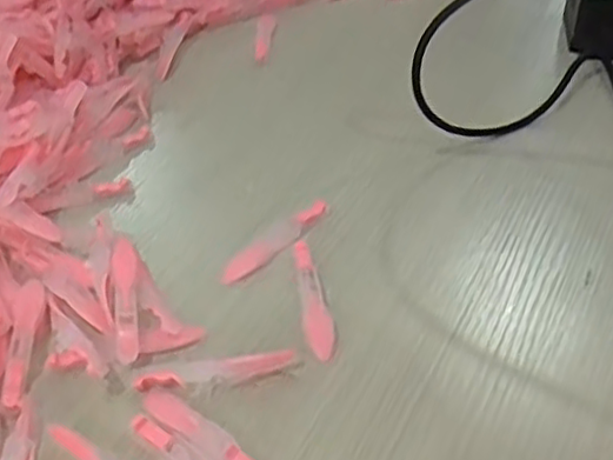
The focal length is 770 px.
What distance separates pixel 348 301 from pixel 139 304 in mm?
109

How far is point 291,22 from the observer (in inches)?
25.09

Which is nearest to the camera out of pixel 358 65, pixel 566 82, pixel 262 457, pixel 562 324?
pixel 262 457

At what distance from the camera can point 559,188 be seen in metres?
0.47

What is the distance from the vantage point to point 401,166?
19.42 inches

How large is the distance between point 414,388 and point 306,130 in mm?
250

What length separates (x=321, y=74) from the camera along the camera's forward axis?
60.6 cm

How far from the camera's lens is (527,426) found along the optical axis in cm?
34.7

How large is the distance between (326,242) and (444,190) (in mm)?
91

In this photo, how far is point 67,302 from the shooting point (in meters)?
0.40

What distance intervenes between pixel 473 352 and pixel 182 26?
15.56 inches

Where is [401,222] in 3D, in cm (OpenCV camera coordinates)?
(5.6, -0.4, 45.3)

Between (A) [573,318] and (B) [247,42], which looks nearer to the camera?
(A) [573,318]

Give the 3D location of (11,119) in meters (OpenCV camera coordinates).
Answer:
(-0.198, -0.074, 0.508)

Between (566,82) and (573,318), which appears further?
(566,82)

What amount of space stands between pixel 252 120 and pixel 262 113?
12 mm

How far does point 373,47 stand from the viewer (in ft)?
2.04

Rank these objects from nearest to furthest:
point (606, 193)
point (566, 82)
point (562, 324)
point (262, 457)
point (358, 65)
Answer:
point (262, 457)
point (562, 324)
point (606, 193)
point (566, 82)
point (358, 65)

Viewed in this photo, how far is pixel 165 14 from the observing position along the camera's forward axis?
62.2 centimetres

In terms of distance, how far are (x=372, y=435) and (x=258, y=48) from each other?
1.176 feet

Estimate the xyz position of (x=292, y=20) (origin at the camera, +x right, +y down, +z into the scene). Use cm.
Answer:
(-1.2, -17.4, 63.9)

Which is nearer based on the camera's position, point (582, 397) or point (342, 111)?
point (582, 397)

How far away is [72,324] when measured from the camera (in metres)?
0.39
